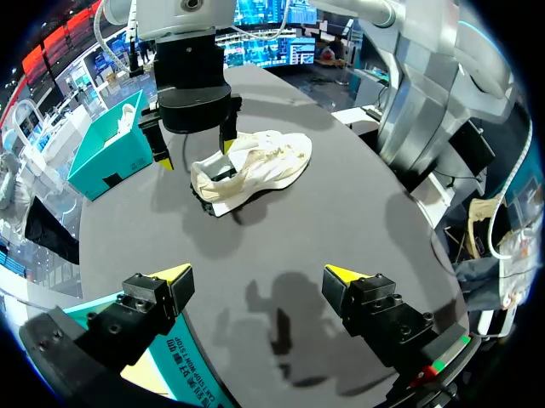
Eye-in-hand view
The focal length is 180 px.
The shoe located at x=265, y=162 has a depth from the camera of 33.9 cm.
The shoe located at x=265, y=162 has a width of 12.8 cm.
